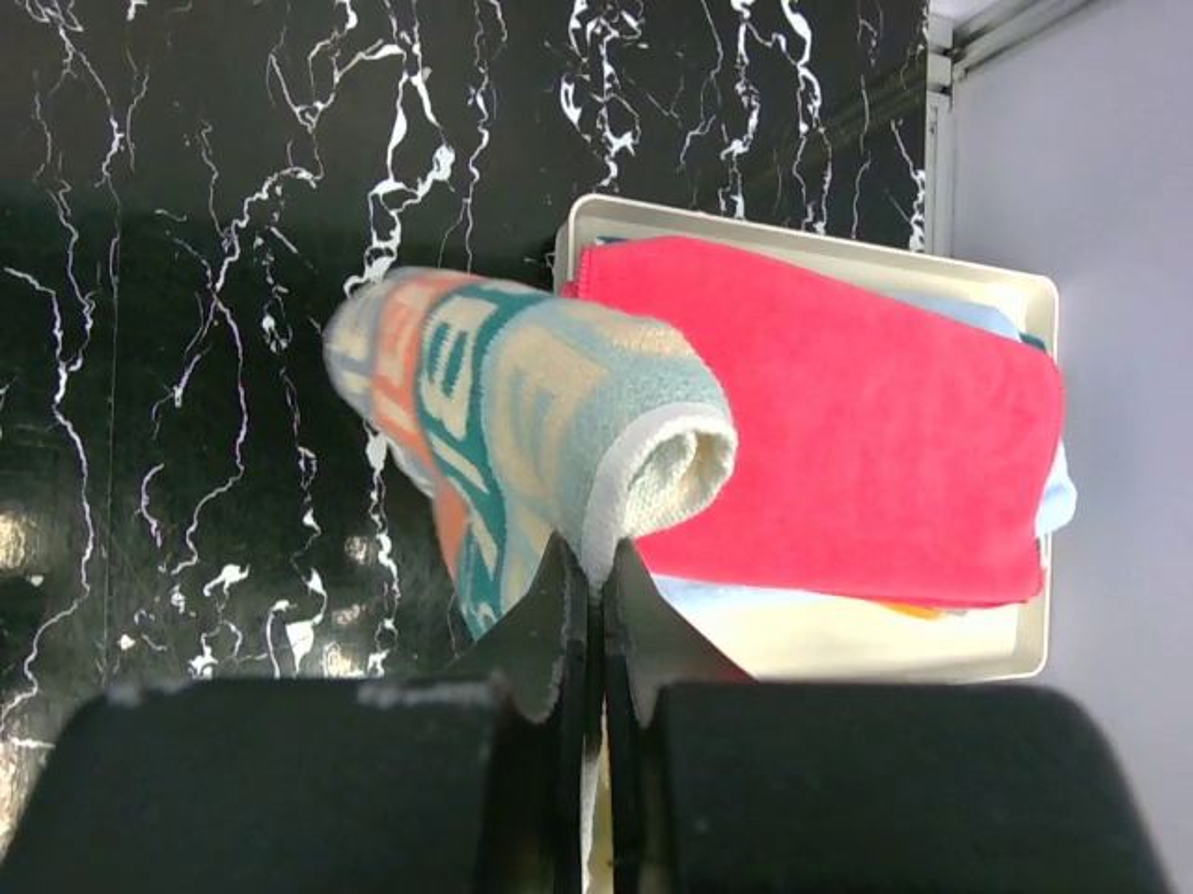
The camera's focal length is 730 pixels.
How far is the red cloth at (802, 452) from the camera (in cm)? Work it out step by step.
Actual size ≈ 15.1 cm
Opposite edges: (786, 585), (825, 278)
Size in pixels = sqrt((825 - 786)^2 + (585 - 278)^2) = 309 px
Depth = focal length * actual size / size in pixels = 730 * 15.1 / 309 = 35.7 cm
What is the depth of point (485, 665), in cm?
8.2
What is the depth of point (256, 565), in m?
0.378
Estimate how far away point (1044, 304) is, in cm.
52.8
